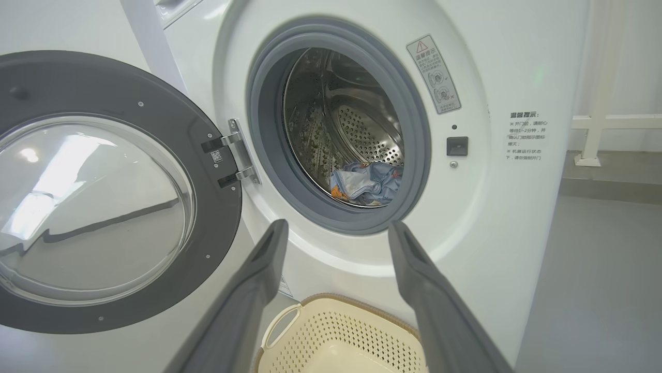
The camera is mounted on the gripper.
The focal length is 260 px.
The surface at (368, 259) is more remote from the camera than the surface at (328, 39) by 6 inches.
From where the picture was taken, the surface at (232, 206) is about 20 inches away.
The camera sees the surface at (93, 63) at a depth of 13 inches.
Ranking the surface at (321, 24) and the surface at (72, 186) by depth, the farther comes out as the surface at (72, 186).
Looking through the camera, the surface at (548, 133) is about 9 inches away.
